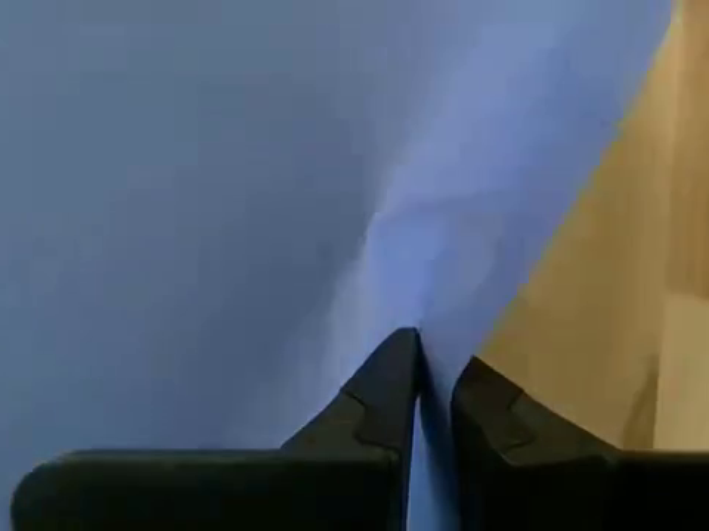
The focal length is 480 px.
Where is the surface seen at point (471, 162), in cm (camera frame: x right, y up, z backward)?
(3.8, 3.3, -15.3)

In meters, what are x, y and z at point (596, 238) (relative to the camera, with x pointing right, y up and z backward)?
(0.083, 0.009, -0.161)

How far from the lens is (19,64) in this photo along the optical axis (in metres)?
0.125

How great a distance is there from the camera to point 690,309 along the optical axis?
0.540ft

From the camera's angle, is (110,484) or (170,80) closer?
(110,484)

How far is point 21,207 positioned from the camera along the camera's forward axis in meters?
0.122

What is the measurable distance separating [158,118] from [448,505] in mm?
119

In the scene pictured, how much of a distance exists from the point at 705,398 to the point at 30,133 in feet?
0.722

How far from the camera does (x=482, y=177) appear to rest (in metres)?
0.153

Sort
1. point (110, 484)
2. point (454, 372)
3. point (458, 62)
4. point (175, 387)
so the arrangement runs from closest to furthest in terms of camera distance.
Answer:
point (110, 484), point (454, 372), point (175, 387), point (458, 62)

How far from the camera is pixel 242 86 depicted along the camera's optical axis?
139 mm

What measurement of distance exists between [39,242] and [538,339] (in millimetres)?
143

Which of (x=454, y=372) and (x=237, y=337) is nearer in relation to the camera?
(x=454, y=372)

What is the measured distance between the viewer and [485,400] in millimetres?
70

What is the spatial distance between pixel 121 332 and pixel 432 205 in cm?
9.4

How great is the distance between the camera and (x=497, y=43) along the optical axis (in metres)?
0.161

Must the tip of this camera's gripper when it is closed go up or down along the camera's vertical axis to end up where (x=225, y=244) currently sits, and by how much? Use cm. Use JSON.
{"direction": "up", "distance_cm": 2.6}

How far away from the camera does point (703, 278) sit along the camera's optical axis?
169mm

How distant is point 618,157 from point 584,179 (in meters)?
0.018

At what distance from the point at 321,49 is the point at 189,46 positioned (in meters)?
0.038

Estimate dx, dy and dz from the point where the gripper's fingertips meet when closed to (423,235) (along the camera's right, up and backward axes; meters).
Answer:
(0.008, 0.029, -0.035)

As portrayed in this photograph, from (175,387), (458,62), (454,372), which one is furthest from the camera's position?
(458,62)

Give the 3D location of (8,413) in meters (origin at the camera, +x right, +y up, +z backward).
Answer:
(-0.084, -0.036, -0.116)

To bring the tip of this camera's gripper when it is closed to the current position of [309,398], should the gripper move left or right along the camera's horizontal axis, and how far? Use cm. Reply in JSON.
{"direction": "left", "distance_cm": 2.5}

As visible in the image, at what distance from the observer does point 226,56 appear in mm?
139

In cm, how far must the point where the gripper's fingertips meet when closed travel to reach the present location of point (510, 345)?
5.2

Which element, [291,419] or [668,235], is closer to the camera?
[291,419]
